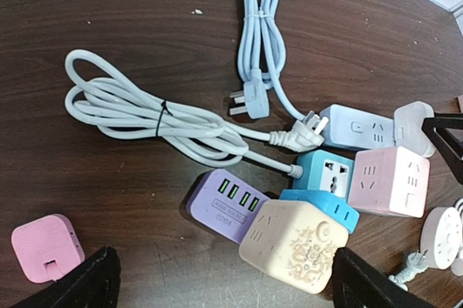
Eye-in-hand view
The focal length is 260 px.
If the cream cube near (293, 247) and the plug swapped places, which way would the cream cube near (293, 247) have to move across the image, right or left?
Right
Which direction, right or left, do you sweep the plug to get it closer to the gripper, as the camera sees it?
Left
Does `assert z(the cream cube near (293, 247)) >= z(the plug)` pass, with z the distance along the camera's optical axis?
No
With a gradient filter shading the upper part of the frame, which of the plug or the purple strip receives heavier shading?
The plug
